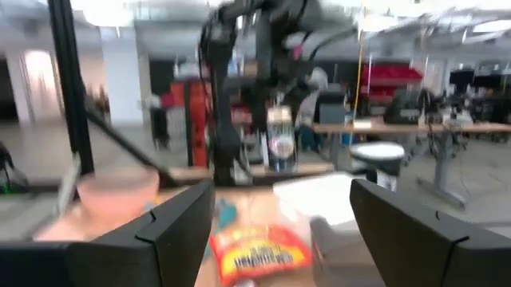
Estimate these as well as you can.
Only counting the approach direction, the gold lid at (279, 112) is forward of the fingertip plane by 0.352 m.
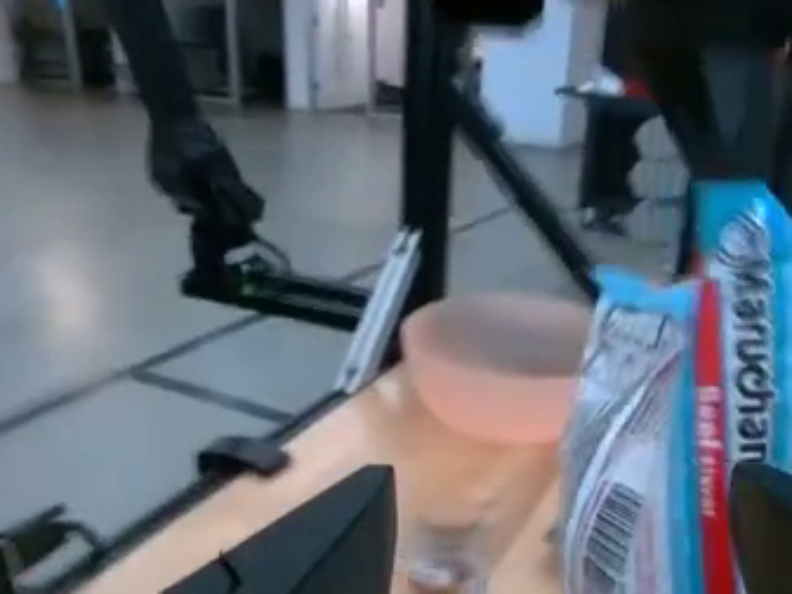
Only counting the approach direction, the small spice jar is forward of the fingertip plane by 0.211 m.
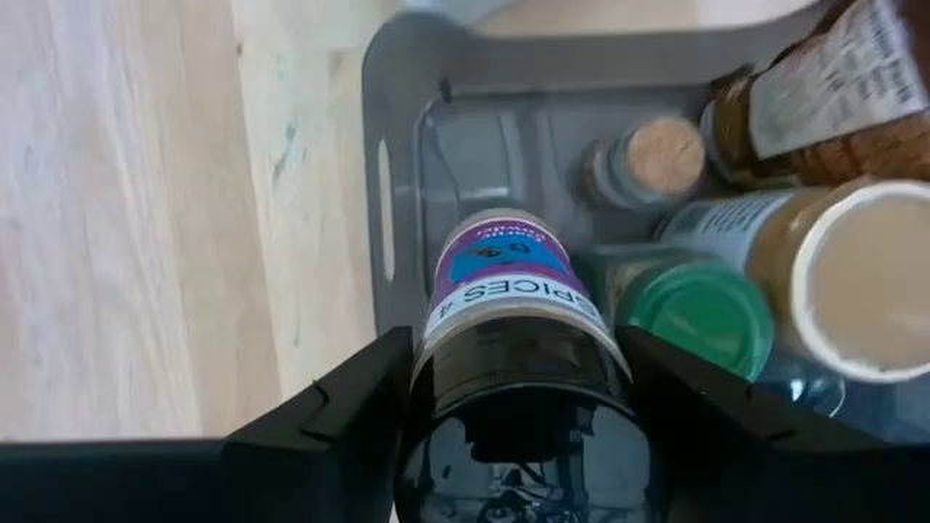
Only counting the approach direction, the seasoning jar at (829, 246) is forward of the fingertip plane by 0.029 m.
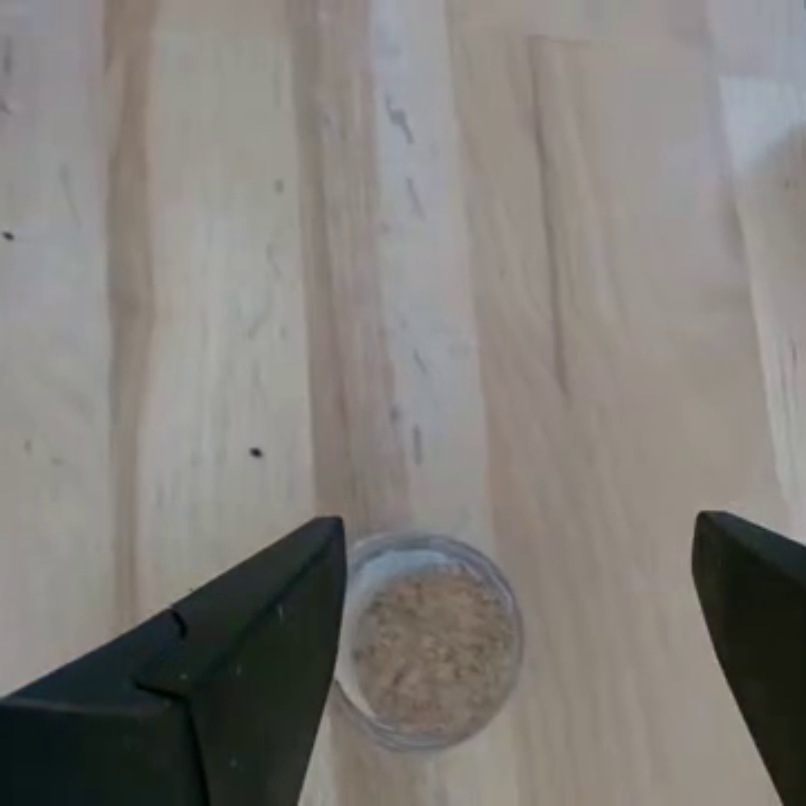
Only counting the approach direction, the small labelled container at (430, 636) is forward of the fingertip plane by 0.011 m.
